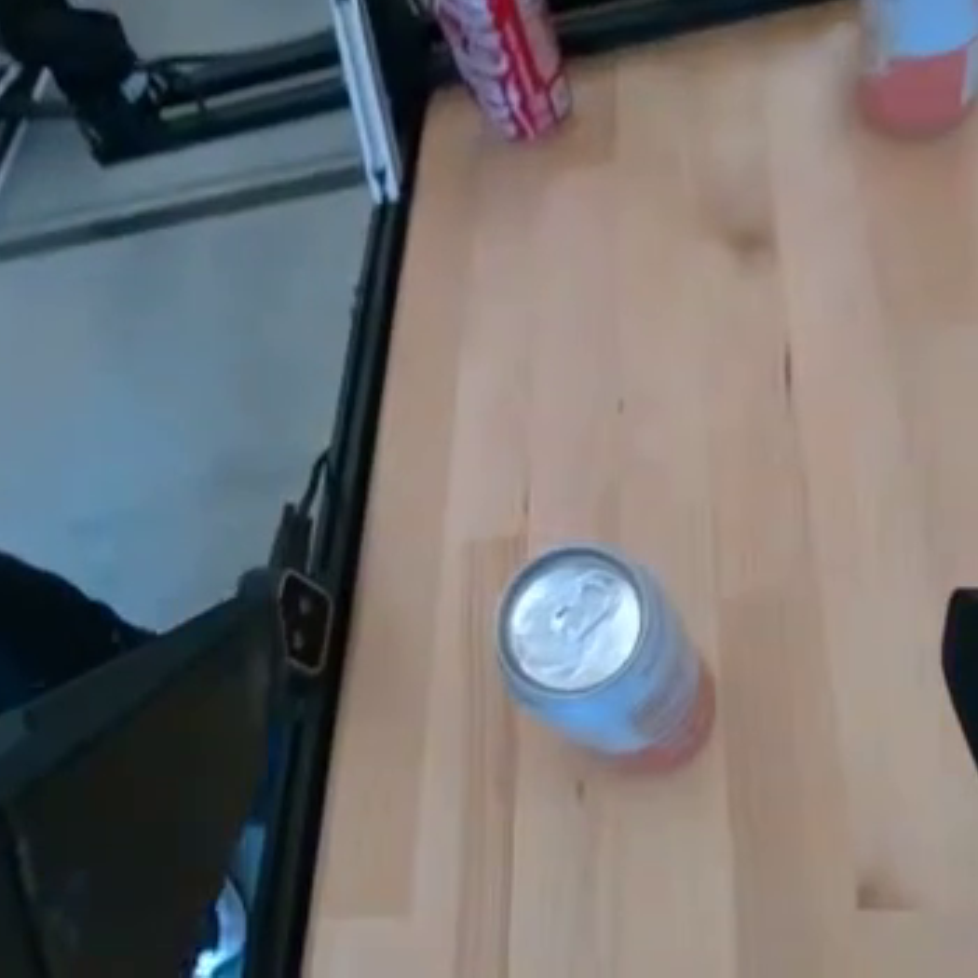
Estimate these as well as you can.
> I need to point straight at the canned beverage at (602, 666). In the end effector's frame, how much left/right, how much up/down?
right: 1.2 cm / down: 11.0 cm
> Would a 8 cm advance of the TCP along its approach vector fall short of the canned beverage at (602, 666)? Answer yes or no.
yes
